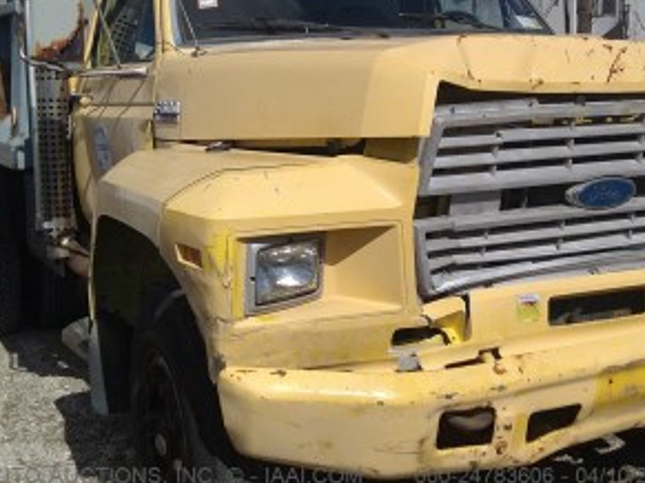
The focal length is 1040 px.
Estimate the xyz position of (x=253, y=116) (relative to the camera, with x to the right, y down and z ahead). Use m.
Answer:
(-0.22, -0.40, 3.35)

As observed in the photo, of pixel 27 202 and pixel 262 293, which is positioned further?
pixel 27 202

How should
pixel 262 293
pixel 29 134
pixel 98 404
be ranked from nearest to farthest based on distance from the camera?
pixel 262 293 → pixel 98 404 → pixel 29 134

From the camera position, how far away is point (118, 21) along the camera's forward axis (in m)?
4.57

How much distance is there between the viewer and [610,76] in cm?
299

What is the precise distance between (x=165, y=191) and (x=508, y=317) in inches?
41.8

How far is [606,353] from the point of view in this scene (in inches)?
116

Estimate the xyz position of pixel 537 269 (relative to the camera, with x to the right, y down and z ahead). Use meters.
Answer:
(0.63, 0.08, 3.03)

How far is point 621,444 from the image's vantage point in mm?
4573

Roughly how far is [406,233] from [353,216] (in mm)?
161

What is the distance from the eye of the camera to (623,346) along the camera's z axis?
2993 mm

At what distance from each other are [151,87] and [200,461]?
150 cm

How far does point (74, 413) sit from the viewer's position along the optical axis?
5.39 metres

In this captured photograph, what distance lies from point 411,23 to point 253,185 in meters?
1.64

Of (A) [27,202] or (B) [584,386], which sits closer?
(B) [584,386]

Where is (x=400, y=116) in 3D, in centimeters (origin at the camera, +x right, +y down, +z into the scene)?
(21, -34, 279)

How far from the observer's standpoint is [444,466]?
9.32 feet

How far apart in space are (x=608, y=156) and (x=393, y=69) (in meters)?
0.73

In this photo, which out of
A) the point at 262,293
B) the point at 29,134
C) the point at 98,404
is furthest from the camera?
the point at 29,134

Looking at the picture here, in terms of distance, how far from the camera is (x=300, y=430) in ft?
8.96

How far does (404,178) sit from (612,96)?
74 centimetres

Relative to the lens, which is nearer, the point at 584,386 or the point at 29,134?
the point at 584,386

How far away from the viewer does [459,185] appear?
9.28 ft
